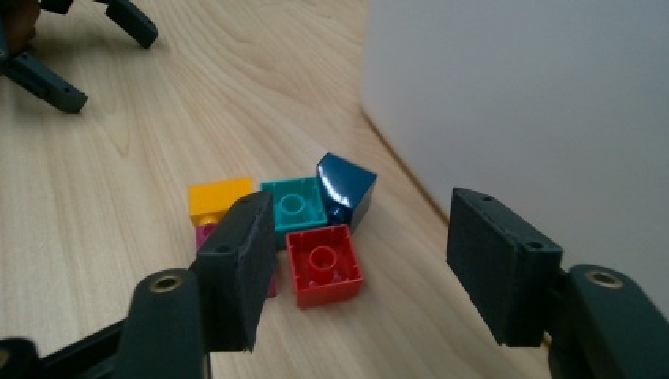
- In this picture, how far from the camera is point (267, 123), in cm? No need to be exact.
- around 25 cm
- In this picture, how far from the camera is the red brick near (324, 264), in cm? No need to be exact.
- around 17 cm
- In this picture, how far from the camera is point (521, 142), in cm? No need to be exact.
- around 13 cm
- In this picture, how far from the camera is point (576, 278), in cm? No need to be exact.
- around 6 cm
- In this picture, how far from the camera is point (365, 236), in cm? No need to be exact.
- around 20 cm
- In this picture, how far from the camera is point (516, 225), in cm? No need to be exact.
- around 8 cm
